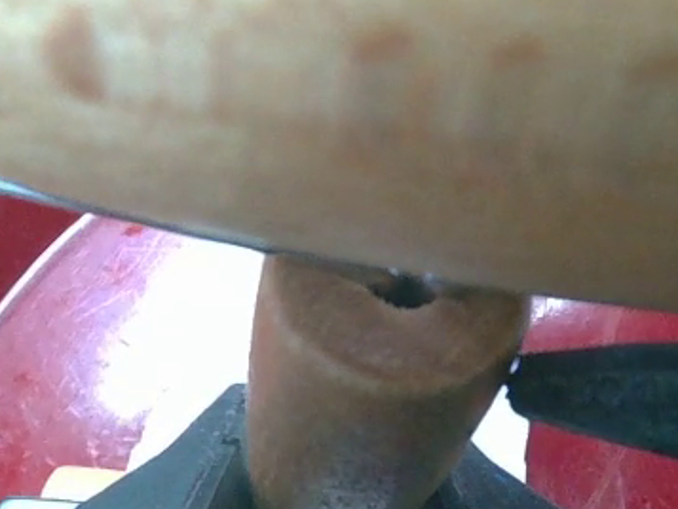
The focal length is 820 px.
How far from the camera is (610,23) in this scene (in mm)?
39

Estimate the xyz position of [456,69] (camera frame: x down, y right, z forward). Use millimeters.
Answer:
(-9, 6, 41)

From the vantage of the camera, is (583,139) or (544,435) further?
(544,435)

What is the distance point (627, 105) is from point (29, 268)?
6.90 inches

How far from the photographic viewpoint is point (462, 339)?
0.07m

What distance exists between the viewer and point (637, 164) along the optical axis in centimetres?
4.0

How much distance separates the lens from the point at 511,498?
0.292ft

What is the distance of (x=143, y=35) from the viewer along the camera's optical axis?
0.04m

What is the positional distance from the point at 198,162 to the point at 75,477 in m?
0.15

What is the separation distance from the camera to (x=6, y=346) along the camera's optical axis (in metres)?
0.19

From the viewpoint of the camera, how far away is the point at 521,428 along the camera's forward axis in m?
0.20

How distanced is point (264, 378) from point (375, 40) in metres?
0.04

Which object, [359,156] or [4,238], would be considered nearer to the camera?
[359,156]

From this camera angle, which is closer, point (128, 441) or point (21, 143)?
point (21, 143)

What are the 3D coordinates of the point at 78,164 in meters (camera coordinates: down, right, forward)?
(-0.005, -0.015, 0.048)

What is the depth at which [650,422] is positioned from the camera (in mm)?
56

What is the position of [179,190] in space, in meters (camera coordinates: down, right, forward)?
(-0.004, -0.009, 0.048)

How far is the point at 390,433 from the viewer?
7.2 centimetres

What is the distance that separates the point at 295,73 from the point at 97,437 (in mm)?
162

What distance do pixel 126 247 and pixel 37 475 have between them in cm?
5.6
